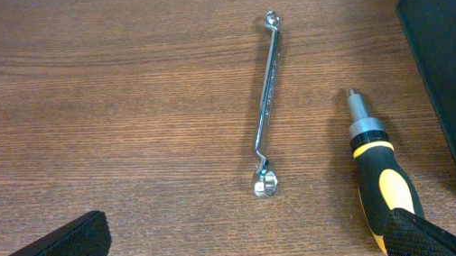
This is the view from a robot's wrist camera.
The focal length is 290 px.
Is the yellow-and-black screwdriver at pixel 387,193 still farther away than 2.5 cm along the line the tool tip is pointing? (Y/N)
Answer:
Y
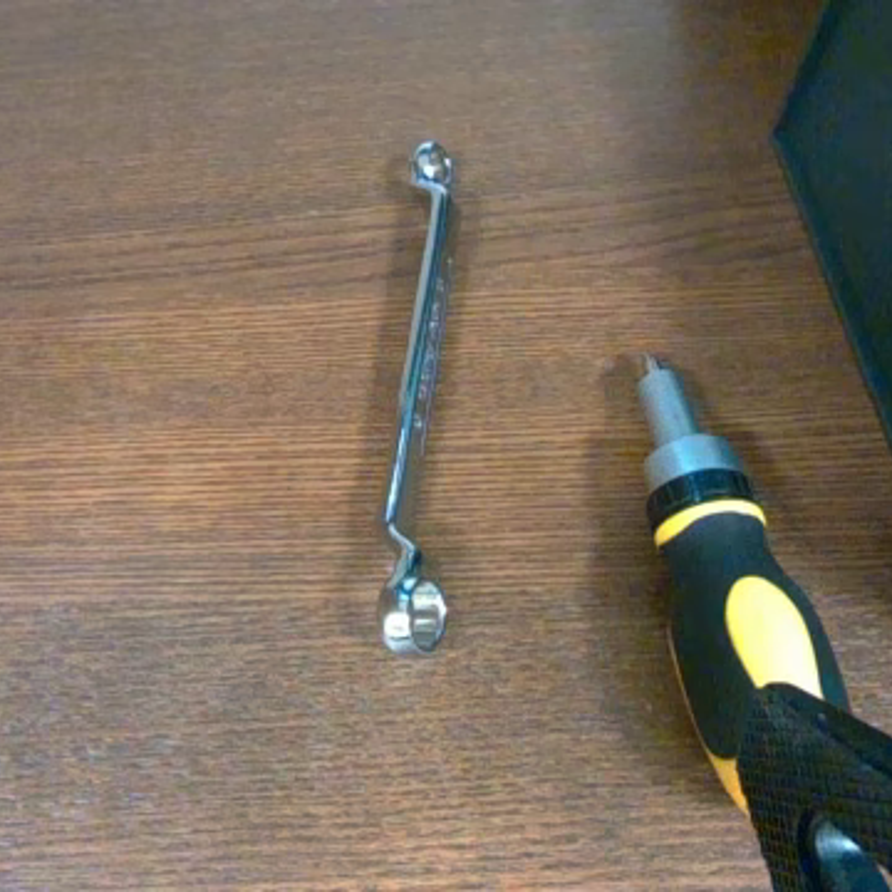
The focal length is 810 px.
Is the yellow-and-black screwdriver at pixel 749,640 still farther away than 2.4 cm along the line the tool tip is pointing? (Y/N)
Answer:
Y
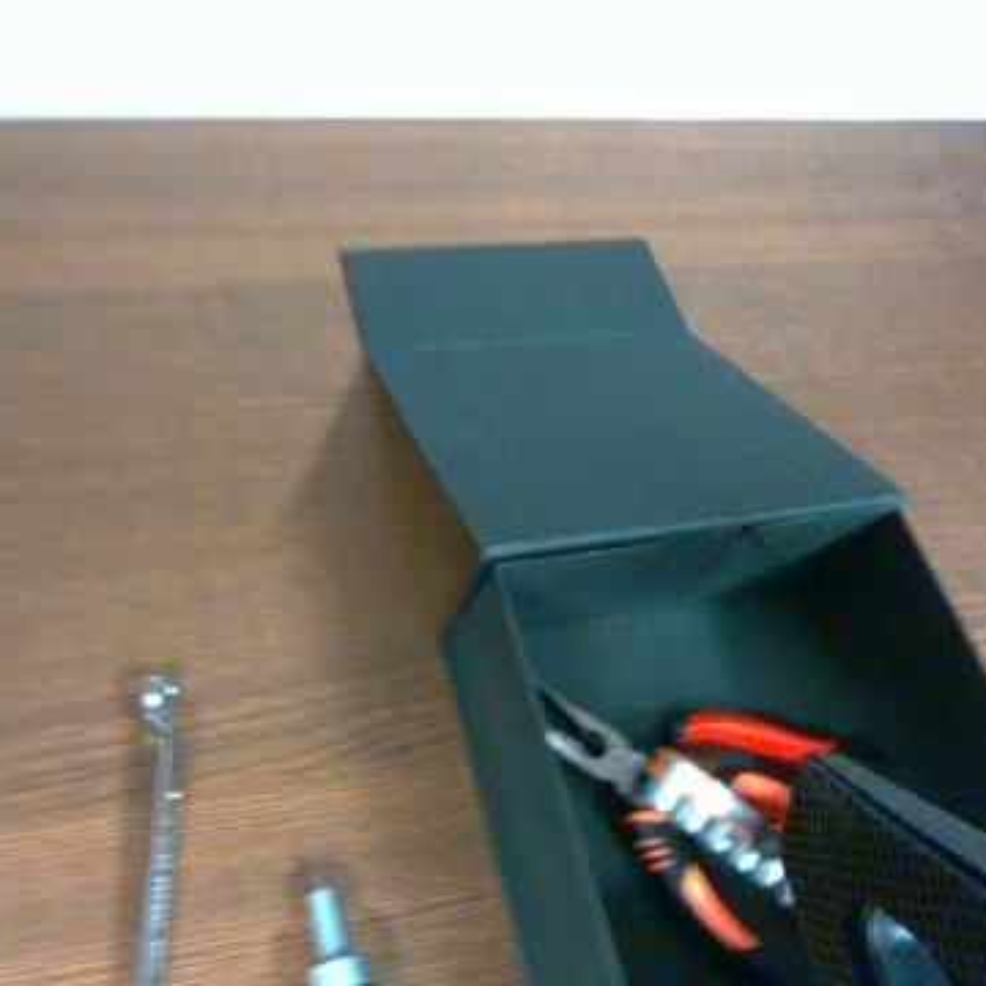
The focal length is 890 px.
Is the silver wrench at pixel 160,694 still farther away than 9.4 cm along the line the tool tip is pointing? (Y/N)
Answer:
Y
